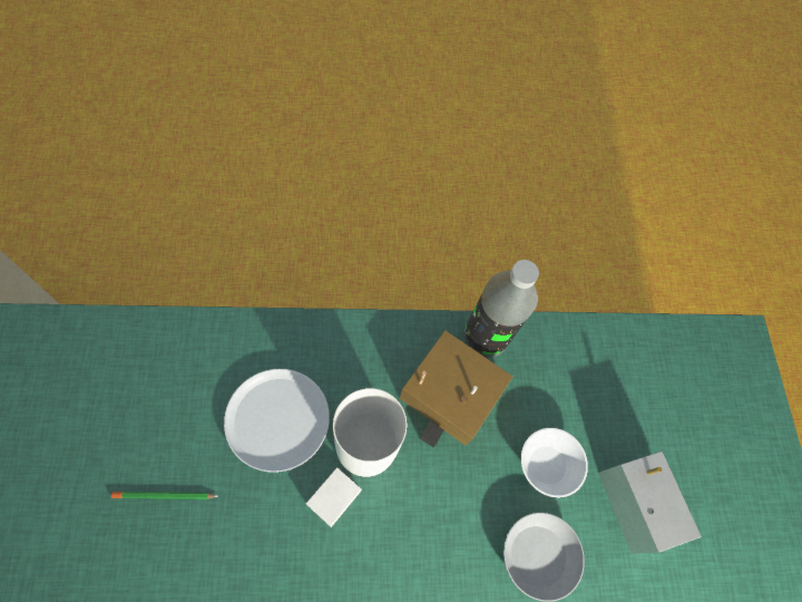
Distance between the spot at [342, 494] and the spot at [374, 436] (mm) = 86 mm
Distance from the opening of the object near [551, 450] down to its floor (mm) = 27 mm
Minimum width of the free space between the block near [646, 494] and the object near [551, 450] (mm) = 27 mm
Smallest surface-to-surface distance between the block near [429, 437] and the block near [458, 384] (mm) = 5 mm
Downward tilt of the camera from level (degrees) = 66 degrees
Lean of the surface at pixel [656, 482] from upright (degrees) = 90 degrees
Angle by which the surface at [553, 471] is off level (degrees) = 0 degrees
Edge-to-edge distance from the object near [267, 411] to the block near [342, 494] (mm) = 34 mm
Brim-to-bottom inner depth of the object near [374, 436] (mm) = 123 mm
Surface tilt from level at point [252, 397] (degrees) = 1 degree
